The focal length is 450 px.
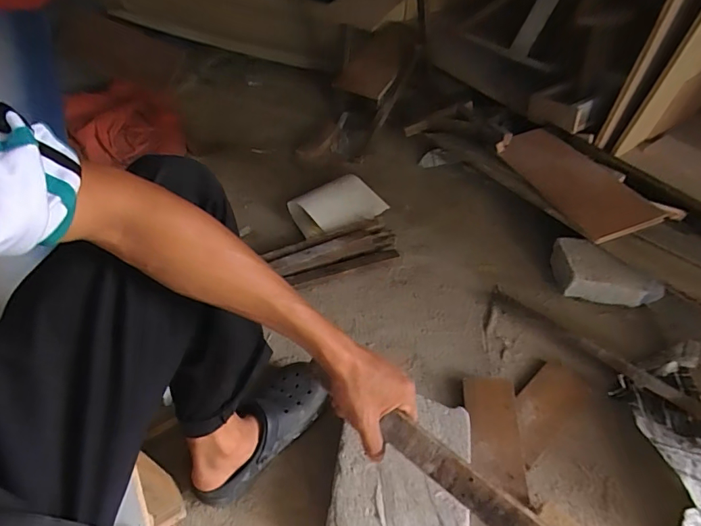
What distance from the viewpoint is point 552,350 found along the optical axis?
35.05 inches

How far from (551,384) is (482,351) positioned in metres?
0.13

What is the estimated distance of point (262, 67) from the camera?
55.12 inches

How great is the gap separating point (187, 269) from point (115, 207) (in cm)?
7.5

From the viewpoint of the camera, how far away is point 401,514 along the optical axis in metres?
0.64

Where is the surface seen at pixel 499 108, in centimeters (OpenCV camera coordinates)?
(42.5, -44.1, 130.4)

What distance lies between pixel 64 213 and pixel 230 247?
130 millimetres

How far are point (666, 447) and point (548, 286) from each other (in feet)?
1.20

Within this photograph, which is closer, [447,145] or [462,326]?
[462,326]

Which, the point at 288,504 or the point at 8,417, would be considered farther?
the point at 288,504

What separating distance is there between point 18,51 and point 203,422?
1198mm

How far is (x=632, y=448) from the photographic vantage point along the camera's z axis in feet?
2.45

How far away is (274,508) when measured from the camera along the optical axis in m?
0.70

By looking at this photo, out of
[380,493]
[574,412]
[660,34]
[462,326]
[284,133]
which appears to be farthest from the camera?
[284,133]

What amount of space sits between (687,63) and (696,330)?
0.67m

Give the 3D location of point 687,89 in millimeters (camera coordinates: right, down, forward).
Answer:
(898, -464, 1242)

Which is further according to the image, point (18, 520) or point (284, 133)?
point (284, 133)

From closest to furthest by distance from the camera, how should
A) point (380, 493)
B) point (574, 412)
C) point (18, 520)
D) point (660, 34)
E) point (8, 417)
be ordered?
point (18, 520) < point (8, 417) < point (380, 493) < point (574, 412) < point (660, 34)

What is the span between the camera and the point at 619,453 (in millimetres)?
753

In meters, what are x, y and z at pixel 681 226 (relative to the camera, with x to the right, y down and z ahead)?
(0.772, -0.084, 1.084)

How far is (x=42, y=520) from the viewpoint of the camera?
342 millimetres

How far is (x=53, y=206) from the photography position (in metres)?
0.29

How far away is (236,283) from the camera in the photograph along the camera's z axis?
0.40 m
